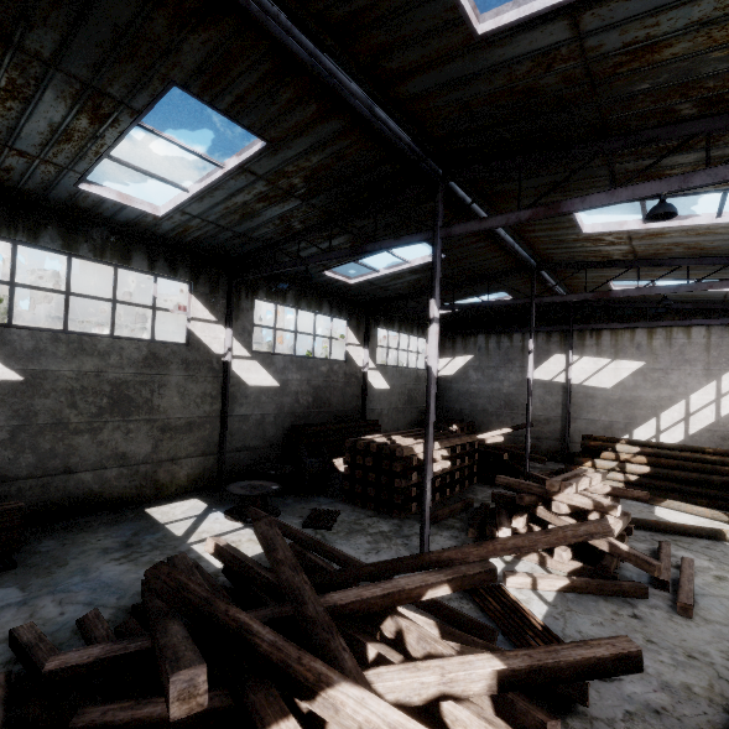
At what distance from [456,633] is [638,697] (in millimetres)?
2361

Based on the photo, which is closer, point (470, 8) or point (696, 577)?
point (470, 8)

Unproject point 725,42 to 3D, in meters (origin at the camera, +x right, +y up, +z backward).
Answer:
(4.39, 3.91, -5.02)

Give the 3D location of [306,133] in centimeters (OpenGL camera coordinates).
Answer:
(-111, 439, -761)

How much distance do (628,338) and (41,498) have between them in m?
24.1

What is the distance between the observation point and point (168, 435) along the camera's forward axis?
12.2m

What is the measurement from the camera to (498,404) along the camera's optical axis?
78.0 feet

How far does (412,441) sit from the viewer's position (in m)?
13.1

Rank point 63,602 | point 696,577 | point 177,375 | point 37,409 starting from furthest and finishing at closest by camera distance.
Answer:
1. point 177,375
2. point 37,409
3. point 696,577
4. point 63,602

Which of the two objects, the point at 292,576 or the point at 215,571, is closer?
the point at 292,576

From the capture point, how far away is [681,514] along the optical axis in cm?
1337

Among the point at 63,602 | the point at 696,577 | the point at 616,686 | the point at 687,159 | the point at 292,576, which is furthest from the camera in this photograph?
the point at 696,577

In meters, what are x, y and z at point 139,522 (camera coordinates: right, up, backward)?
(-5.85, -4.12, -10.05)

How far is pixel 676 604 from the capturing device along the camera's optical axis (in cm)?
753

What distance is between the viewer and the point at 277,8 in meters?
5.23

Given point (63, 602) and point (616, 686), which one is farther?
point (63, 602)

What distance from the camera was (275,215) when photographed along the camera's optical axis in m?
10.8

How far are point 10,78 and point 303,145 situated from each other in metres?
4.64

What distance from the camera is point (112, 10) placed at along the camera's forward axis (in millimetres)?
5153

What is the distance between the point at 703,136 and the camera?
6826 mm

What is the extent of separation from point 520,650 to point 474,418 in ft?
69.8

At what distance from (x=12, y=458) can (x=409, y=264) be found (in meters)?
13.1

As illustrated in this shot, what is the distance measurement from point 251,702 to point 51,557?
7446 mm
